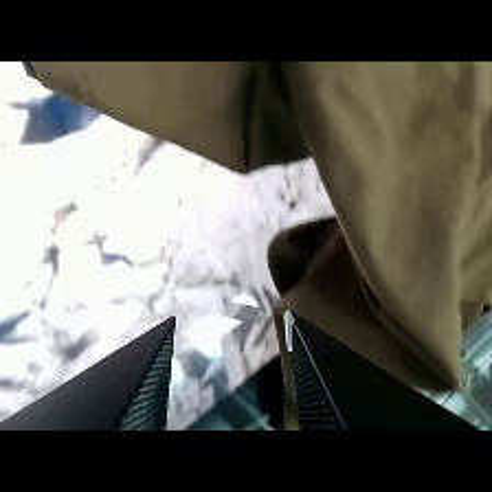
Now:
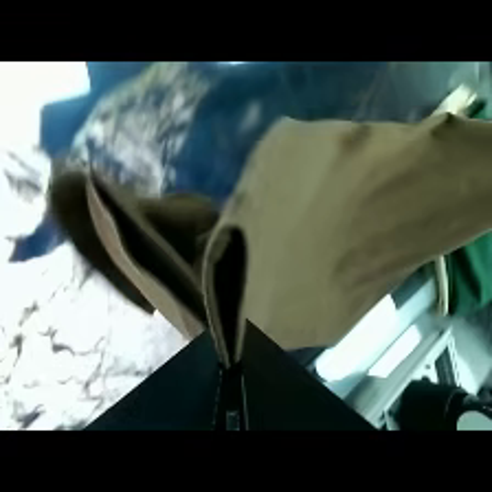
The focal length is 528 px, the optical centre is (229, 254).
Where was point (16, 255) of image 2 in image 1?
[34, 134]
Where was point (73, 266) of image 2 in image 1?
[125, 148]
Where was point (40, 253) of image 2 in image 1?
[72, 129]
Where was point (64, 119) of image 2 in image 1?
out of view
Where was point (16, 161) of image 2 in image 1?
out of view
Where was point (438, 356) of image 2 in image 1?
out of view
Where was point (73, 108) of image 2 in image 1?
out of view
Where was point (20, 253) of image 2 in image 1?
[41, 130]
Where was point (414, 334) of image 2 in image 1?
out of view
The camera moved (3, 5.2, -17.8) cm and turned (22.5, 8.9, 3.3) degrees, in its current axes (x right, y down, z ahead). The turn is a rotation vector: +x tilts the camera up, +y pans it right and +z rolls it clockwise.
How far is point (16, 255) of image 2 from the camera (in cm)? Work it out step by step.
Match in image 1: (34, 134)
Lens distortion: small
Without the rotation = (34, 134) rotated by (-22.5, -8.9, -3.3) degrees = (-66, 358)
Disparity in y = 358 − 255 = 103 px
Pixels from centre = 358 − 254 = 104 px
Depth = (focal length × move down − pixels from centre × move ahead) ÷ disparity = (528 × 5.2 − 104 × (-17.8)) ÷ 103 = (2745.6 − (-1851.2)) ÷ 103 = 4596.8 ÷ 103 = 44.6 cm
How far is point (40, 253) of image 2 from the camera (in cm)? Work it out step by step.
Match in image 1: (72, 129)
Lens distortion: small
Without the rotation = (72, 129) rotated by (-22.5, -8.9, -3.3) degrees = (-22, 351)
Disparity in y = 351 − 253 = 98 px
Pixels from centre = 351 − 254 = 97 px
Depth = (focal length × move down − pixels from centre × move ahead) ÷ disparity = (528 × 5.2 − 97 × (-17.8)) ÷ 98 = (2745.6 − (-1726.6)) ÷ 98 = 4472.2 ÷ 98 = 45.6 cm
